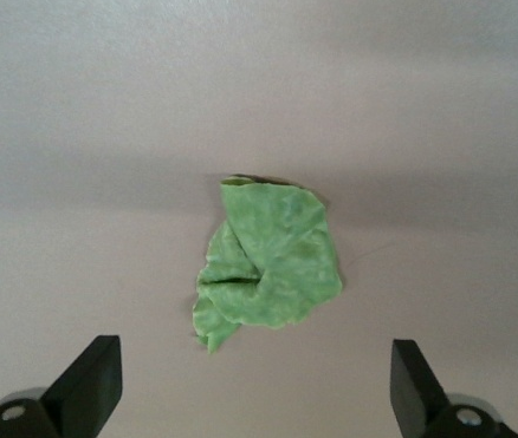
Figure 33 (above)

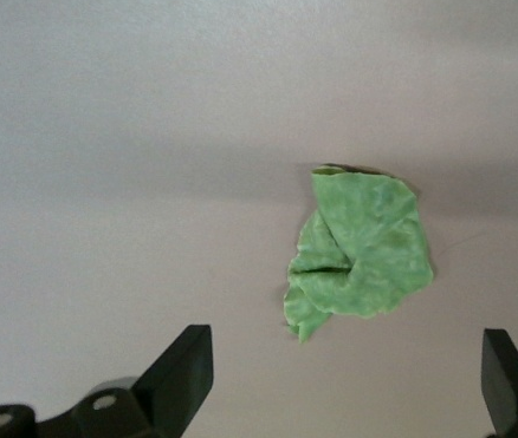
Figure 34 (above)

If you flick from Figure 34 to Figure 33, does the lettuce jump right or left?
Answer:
left
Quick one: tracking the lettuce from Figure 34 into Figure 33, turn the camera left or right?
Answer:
left
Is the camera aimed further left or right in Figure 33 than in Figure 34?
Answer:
right
